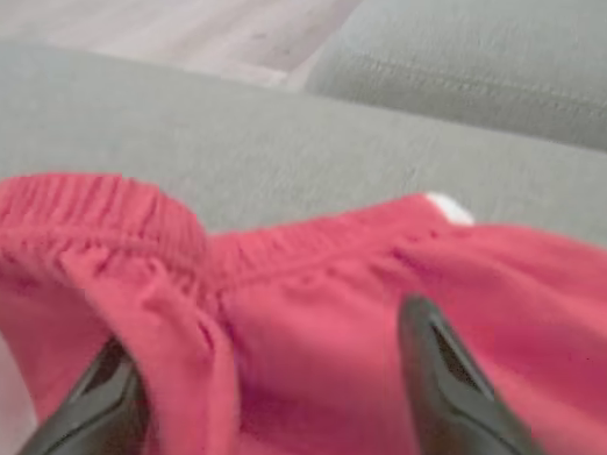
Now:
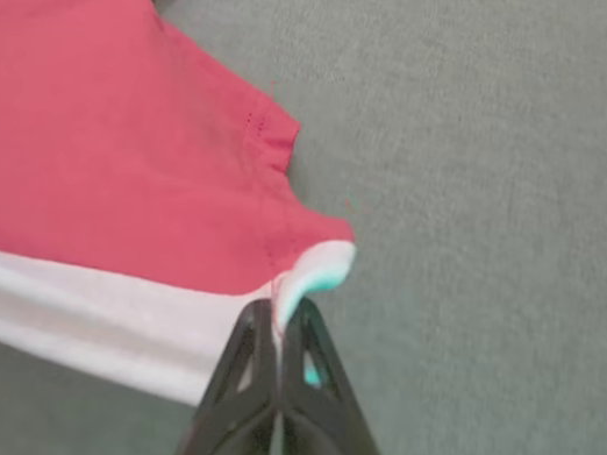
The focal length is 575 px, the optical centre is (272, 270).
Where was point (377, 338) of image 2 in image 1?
out of view
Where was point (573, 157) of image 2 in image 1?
out of view
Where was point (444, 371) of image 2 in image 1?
out of view
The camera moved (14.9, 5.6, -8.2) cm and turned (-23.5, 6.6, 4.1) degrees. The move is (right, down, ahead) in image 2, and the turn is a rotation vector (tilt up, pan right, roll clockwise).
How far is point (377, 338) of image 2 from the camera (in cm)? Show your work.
Match in image 1: out of view, so can't triangulate
Depth by eye ≈ 19.8 cm
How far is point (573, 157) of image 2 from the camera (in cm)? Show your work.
Match in image 1: out of view, so can't triangulate
Depth by eye ≈ 23.7 cm
